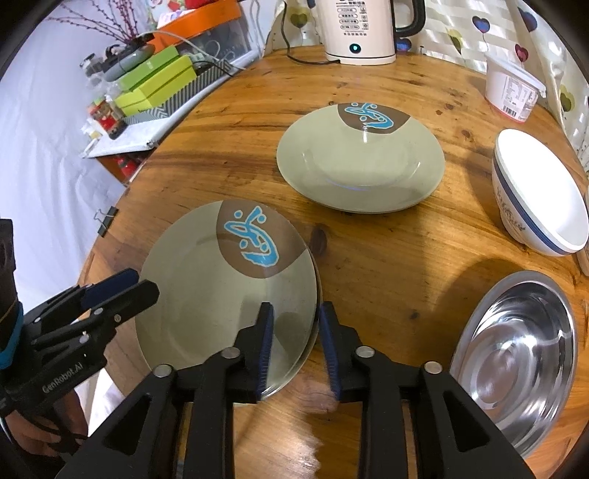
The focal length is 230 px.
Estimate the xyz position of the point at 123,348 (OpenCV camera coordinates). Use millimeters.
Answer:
(-174, 99, 165)

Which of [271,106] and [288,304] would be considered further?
[271,106]

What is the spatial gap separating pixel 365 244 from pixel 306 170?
0.079 meters

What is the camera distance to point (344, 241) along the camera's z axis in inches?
6.34

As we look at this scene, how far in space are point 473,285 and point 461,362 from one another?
72 millimetres

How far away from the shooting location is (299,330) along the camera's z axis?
0.395 ft

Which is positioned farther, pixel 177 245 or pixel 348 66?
pixel 348 66

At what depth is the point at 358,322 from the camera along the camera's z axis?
13.5 centimetres

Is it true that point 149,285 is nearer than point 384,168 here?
Yes

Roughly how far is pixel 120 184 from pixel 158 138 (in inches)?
29.92

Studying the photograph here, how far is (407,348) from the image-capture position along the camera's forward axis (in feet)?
0.395

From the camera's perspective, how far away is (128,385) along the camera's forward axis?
0.147 metres

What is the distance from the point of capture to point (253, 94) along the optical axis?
0.303m

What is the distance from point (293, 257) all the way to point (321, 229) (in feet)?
0.136

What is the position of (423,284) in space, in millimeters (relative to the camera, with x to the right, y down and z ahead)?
(88, 23, 134)

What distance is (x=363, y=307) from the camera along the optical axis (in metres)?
0.139

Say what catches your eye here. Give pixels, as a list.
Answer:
- steel bowl (516, 349)

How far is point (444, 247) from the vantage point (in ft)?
0.462
